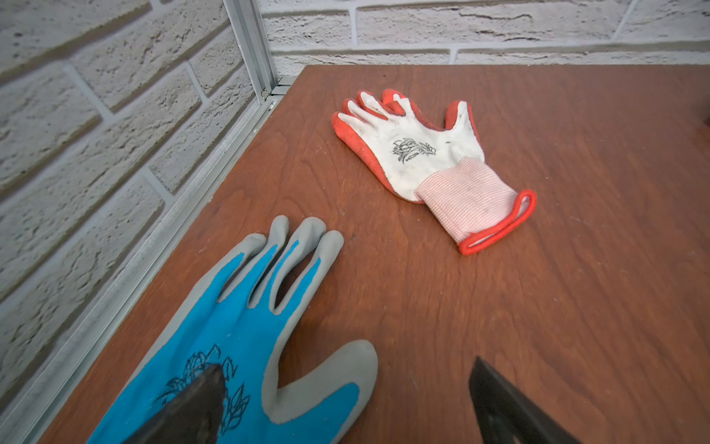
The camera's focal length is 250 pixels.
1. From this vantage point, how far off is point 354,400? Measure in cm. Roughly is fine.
The camera is 12 cm from point 354,400.
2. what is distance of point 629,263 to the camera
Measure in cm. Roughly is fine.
Estimated at 16 cm.
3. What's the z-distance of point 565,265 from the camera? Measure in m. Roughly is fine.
0.17 m, roughly.
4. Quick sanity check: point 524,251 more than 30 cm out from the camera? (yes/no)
No
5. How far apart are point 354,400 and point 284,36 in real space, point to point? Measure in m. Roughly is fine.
Somewhere around 0.48 m.
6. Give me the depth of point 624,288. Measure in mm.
155 mm or so.
